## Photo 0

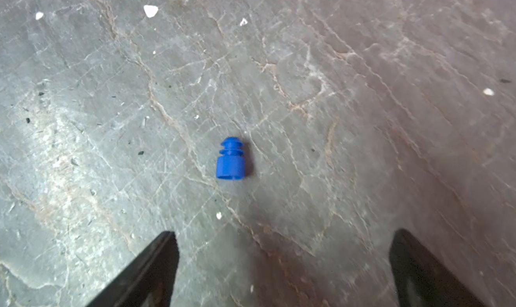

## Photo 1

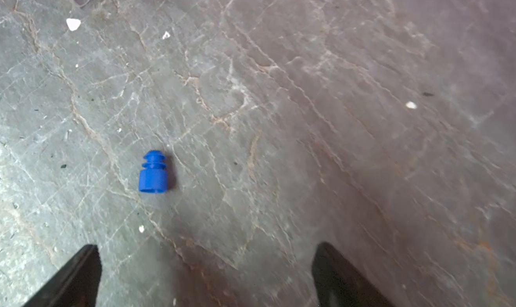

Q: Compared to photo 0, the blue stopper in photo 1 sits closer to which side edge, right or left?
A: Left.
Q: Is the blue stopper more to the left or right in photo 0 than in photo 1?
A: Right.
